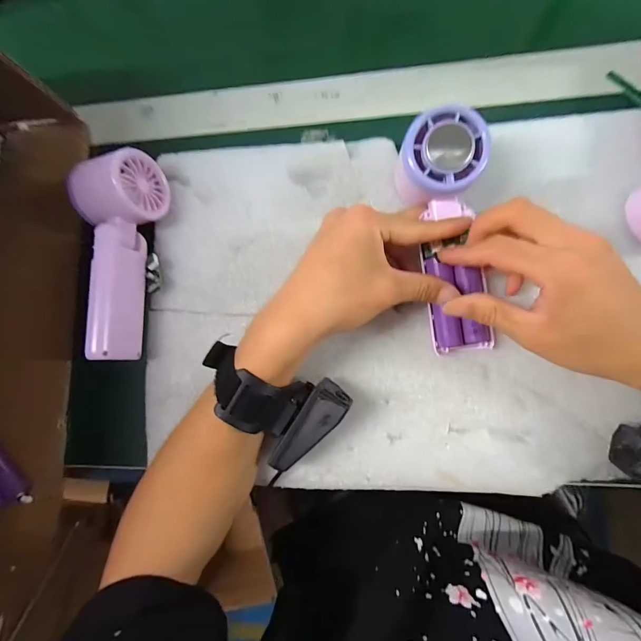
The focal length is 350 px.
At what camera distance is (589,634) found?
0.195 m

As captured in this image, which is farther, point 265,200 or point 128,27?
point 128,27

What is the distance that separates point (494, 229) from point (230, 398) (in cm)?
19.8

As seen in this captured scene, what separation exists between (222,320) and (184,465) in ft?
0.375

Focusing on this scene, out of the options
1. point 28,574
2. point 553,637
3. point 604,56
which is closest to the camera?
point 553,637

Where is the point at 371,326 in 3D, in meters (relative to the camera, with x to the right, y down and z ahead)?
(0.041, 0.005, 0.281)

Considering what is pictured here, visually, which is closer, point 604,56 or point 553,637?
point 553,637

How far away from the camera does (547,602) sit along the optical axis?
21.4 centimetres

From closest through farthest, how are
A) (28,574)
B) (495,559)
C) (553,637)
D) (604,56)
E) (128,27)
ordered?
(553,637) → (495,559) → (604,56) → (128,27) → (28,574)

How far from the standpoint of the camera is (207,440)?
0.232m

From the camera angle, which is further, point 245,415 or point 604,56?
point 604,56

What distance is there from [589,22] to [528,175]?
22.74 inches

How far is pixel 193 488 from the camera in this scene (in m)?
0.232

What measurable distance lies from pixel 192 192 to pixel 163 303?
0.100 m

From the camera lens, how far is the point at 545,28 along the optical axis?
62.8cm

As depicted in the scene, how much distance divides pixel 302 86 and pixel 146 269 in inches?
8.34

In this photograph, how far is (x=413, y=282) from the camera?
23.7 centimetres

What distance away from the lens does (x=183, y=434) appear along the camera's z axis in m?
0.240

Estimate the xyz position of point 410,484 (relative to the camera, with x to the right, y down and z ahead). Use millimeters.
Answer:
(68, 123, 267)

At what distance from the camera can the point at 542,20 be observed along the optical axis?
2.043ft

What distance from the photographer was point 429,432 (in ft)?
0.876

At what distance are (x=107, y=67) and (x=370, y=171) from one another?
31.7cm

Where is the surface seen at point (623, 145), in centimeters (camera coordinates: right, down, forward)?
(22.5, -13.0, 26.3)
